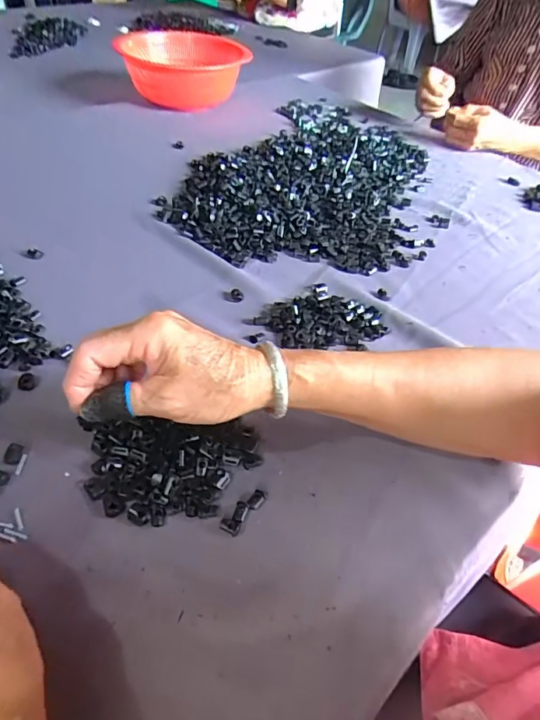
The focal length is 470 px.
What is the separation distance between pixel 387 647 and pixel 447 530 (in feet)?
0.303

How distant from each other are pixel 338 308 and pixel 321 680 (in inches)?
13.32

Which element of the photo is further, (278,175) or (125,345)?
(278,175)

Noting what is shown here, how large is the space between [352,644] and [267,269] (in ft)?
1.273

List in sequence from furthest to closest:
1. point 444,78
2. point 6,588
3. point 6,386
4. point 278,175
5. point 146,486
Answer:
point 444,78, point 278,175, point 6,386, point 146,486, point 6,588

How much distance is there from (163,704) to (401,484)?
0.210 m

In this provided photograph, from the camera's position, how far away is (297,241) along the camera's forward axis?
1.919ft

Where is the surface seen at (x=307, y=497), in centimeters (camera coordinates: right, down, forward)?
(2.8, 10.3, 35.0)

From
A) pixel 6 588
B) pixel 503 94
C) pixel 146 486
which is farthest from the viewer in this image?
pixel 503 94

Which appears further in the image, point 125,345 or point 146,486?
point 146,486

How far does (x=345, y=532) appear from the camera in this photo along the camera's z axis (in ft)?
1.080

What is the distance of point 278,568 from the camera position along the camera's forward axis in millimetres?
311

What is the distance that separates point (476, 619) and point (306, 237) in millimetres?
441

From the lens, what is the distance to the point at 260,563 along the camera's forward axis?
1.025 feet

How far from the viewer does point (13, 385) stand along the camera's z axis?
0.398 m

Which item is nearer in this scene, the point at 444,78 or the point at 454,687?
the point at 454,687

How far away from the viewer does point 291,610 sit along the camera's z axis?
0.295m

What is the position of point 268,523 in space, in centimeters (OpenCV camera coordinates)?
(-0.1, 11.6, 33.1)

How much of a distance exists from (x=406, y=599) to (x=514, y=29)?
3.604 feet

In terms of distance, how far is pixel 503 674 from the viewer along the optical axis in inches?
13.67

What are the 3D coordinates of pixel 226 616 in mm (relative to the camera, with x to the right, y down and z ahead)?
(-27, 159, 288)

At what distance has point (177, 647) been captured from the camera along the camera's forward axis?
0.275 meters

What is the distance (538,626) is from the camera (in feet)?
1.235
